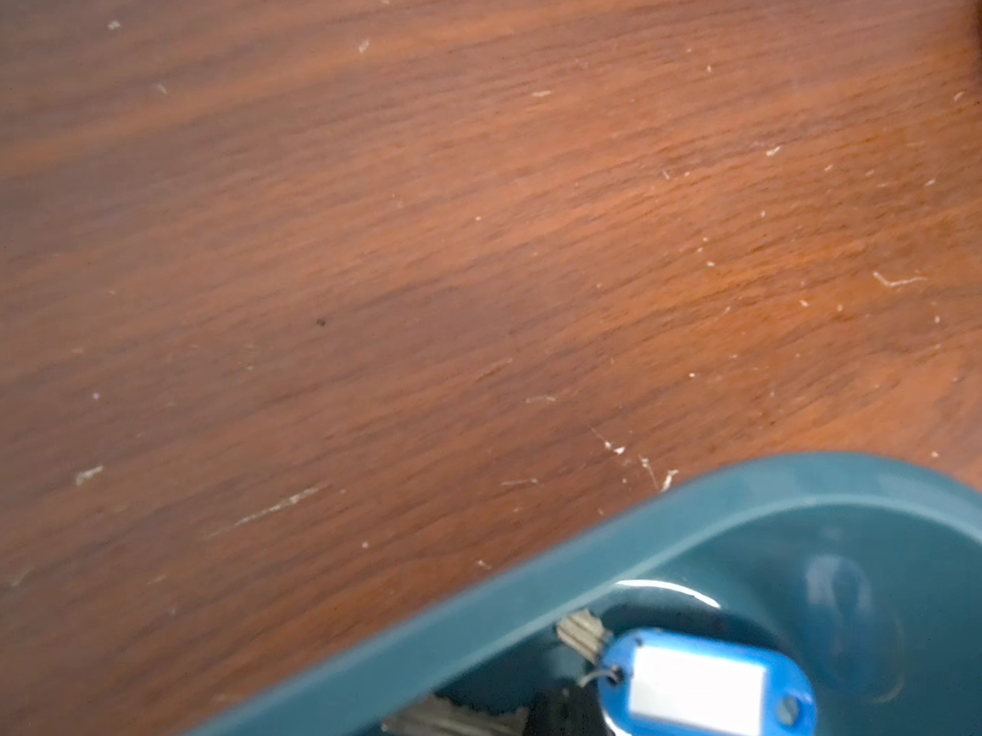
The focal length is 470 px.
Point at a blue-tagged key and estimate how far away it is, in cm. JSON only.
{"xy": [695, 692], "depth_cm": 9.5}
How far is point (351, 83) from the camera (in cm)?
11.6
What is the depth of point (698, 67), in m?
0.141
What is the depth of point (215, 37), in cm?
11.0
